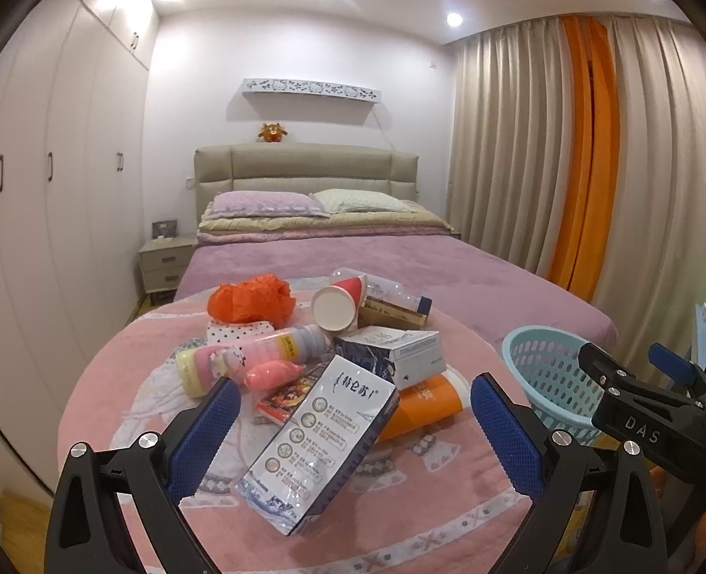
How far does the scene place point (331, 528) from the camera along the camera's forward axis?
0.16 metres

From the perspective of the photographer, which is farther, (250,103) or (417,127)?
(417,127)

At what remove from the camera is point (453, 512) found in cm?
16.6

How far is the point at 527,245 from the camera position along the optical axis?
192.9 centimetres

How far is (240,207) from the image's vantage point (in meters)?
1.57

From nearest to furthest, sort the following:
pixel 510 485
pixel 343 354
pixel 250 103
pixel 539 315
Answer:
pixel 510 485 → pixel 343 354 → pixel 539 315 → pixel 250 103

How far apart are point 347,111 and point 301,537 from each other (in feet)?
8.65

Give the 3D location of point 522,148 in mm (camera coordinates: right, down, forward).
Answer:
(1303, -1093, 1778)

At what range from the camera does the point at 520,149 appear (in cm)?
178.9

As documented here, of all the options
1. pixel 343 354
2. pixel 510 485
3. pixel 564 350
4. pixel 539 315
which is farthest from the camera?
pixel 539 315

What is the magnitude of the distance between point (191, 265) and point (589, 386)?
1450 millimetres

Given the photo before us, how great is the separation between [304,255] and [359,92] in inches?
66.10

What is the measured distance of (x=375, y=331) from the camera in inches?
12.29

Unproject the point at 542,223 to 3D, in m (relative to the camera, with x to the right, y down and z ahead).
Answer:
(1.362, -0.472, 1.731)

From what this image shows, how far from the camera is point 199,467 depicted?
6.9 centimetres

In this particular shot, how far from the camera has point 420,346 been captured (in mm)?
229

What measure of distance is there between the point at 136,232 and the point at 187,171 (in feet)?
2.02

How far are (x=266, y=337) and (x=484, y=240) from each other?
238.1 cm

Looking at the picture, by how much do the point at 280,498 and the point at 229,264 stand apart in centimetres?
118.8

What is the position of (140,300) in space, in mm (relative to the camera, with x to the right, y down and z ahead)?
(-1637, 85, 1795)

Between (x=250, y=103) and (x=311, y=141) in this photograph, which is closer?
(x=250, y=103)

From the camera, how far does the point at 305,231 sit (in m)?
1.66

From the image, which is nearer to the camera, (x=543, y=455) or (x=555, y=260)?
(x=543, y=455)
